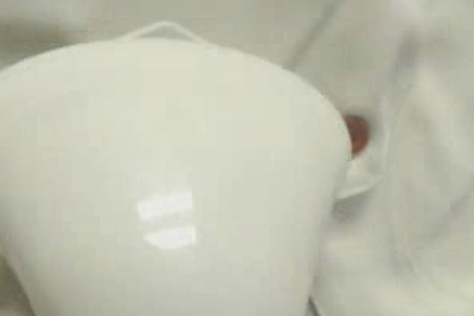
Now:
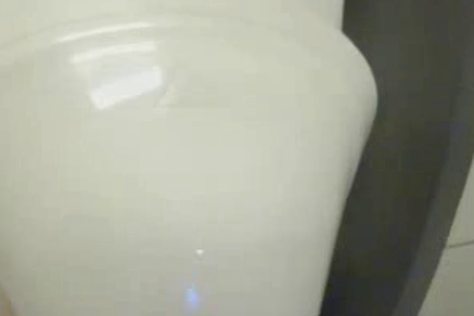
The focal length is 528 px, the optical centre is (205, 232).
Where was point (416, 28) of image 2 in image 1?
out of view
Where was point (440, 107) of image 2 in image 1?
out of view
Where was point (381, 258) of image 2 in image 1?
out of view
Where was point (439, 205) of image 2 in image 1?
out of view
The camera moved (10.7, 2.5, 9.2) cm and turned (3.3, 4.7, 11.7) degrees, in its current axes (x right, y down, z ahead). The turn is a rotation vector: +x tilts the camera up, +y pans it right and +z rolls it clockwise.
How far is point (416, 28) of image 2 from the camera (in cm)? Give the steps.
In image 1: out of view, so can't triangulate
Depth ≈ 15.0 cm
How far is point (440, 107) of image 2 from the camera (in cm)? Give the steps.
In image 1: out of view, so can't triangulate
Depth ≈ 15.6 cm
